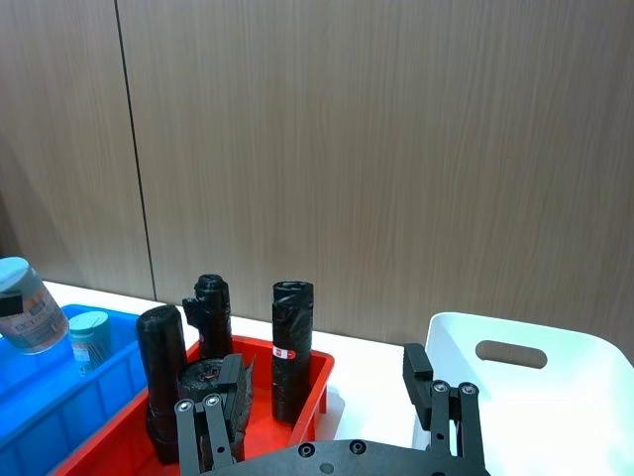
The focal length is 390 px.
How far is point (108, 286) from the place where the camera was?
770mm

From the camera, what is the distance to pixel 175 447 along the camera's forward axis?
1.276 ft

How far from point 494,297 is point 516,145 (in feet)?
0.689

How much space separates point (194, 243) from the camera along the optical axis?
0.678 meters

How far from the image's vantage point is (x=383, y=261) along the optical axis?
0.582 m

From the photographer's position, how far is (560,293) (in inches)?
20.31

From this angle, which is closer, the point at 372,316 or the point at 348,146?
the point at 348,146

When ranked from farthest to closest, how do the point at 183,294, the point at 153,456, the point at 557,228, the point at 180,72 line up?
the point at 183,294 > the point at 180,72 > the point at 557,228 > the point at 153,456

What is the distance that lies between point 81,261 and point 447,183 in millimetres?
699

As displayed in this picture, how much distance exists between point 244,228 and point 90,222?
324mm

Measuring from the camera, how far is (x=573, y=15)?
16.62 inches

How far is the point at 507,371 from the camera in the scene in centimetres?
47.0

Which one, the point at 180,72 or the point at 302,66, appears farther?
the point at 180,72

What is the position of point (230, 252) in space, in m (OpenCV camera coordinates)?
(-0.143, 0.023, 0.661)

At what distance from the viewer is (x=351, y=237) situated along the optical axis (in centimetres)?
58.7

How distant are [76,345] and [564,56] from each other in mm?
683

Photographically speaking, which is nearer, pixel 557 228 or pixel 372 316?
pixel 557 228

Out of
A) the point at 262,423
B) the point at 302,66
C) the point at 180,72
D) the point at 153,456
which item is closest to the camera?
the point at 153,456

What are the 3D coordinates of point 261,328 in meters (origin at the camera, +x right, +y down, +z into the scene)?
(-0.091, 0.153, 0.661)

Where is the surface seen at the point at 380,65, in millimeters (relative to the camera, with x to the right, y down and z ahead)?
(85, -223, 503)

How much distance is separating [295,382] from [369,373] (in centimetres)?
15.5

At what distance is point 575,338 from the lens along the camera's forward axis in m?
0.436

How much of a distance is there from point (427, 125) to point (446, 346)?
28.2 cm
